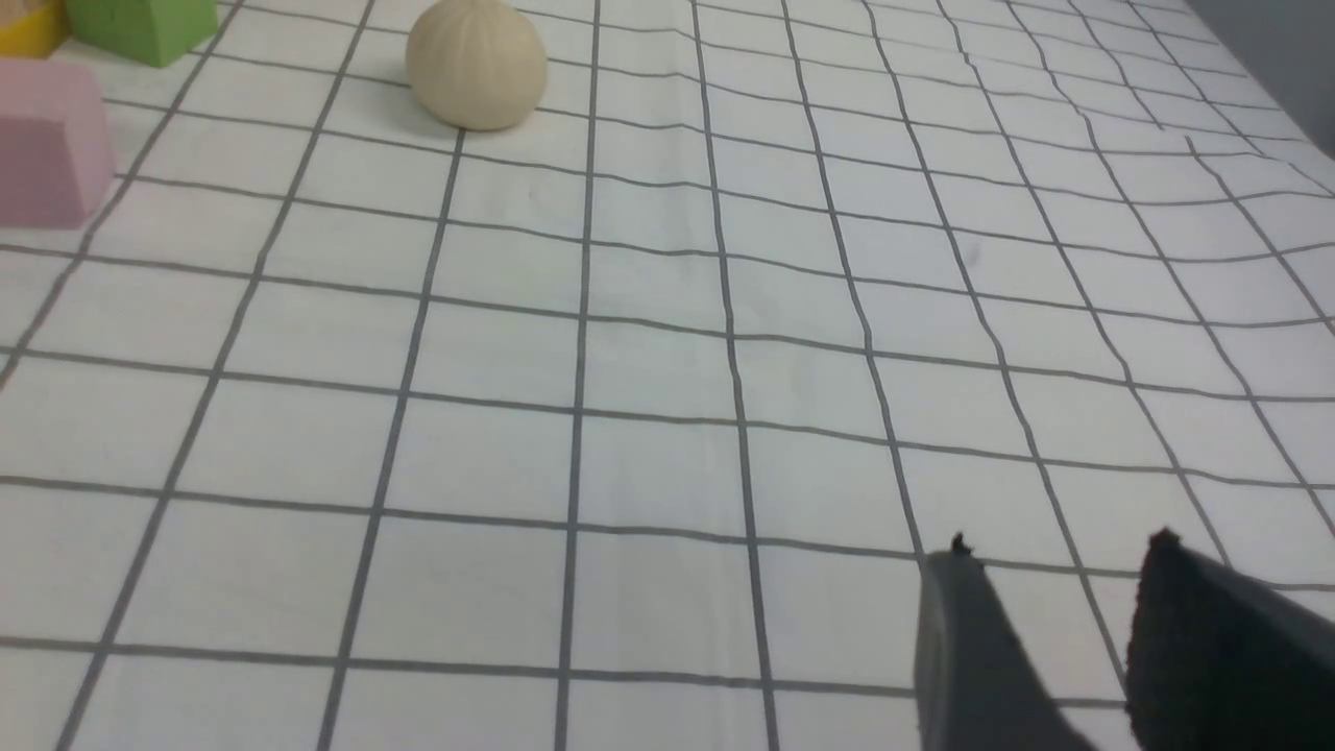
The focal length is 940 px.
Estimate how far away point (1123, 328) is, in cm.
35.2
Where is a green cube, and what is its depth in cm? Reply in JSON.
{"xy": [137, 38], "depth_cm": 34.0}
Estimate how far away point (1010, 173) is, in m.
0.41
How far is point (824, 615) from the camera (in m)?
0.24
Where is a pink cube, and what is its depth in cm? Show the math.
Location: (57, 165)
Endpoints: (57, 62), (57, 227)
Size in pixels = 227 - 62 = 165 px
Real size ≈ 4.8 cm
Depth = focal length * real size / size in pixels = 940 * 4.8 / 165 = 27.3 cm
